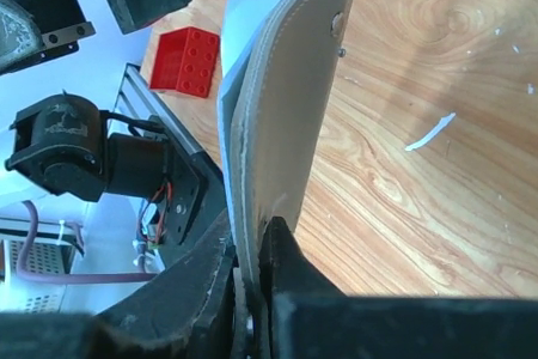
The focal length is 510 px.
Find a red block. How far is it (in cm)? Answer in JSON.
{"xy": [185, 62], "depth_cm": 49.1}
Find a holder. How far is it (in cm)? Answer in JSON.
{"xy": [293, 102], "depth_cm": 13.4}
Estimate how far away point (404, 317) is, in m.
0.033
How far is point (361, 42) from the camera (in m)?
0.315
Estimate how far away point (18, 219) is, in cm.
80.7
